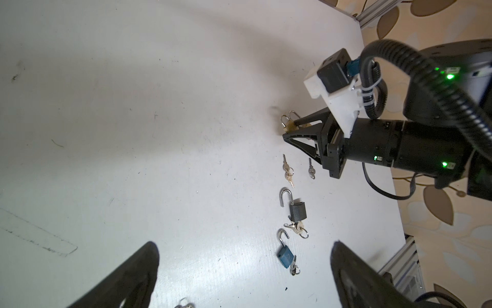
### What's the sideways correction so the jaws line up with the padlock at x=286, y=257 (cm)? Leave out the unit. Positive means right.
7.2

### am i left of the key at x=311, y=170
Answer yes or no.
yes

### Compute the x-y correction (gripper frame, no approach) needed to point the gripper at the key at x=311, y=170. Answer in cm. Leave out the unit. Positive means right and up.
[14.6, -10.7]

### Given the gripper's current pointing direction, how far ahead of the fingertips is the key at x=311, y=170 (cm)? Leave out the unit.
25.0

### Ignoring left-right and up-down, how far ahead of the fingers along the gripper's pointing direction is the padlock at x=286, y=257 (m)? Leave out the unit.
0.126

